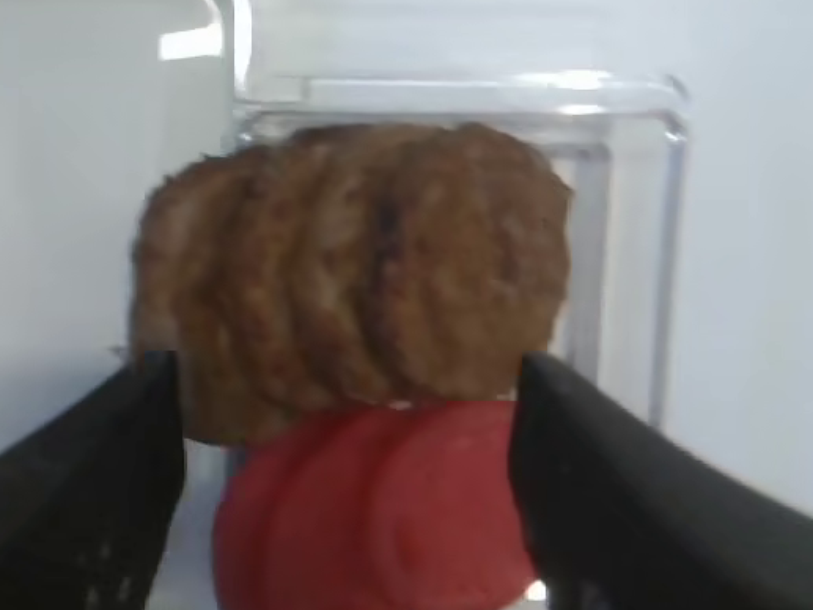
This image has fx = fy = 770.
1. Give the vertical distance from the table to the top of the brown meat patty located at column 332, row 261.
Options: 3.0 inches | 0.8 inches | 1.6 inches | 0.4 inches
3.0 inches
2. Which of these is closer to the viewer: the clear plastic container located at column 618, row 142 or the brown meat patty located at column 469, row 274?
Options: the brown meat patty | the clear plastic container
the brown meat patty
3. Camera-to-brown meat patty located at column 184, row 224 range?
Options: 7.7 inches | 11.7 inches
7.7 inches
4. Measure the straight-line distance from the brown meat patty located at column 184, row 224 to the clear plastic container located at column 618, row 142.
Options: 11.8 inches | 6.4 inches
6.4 inches
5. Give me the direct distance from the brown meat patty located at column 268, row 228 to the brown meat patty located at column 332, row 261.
0.8 inches.
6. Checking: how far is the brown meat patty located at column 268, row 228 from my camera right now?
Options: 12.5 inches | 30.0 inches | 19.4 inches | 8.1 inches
8.1 inches
